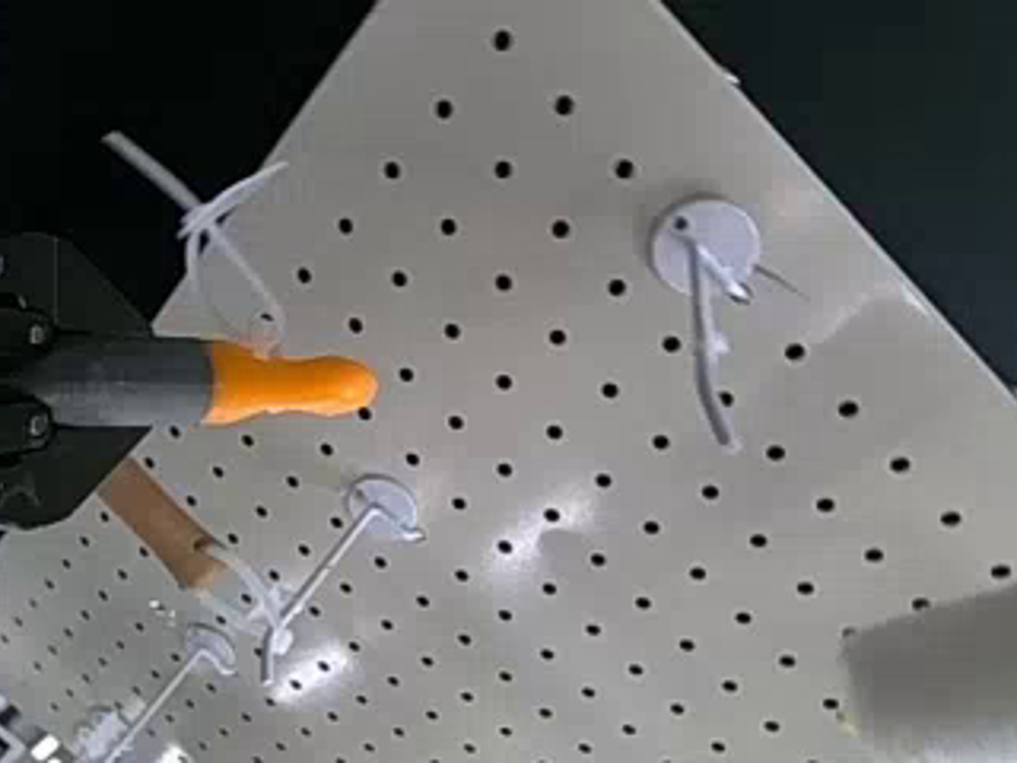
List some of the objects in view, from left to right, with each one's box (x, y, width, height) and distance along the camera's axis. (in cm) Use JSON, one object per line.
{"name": "white plastic hook", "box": [76, 623, 159, 140], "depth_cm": 39.9}
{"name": "brown wooden handle", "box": [99, 458, 127, 133], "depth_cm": 23.5}
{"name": "white plastic hook", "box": [261, 474, 165, 213], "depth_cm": 31.5}
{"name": "white plastic hook", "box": [652, 197, 111, 254], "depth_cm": 22.8}

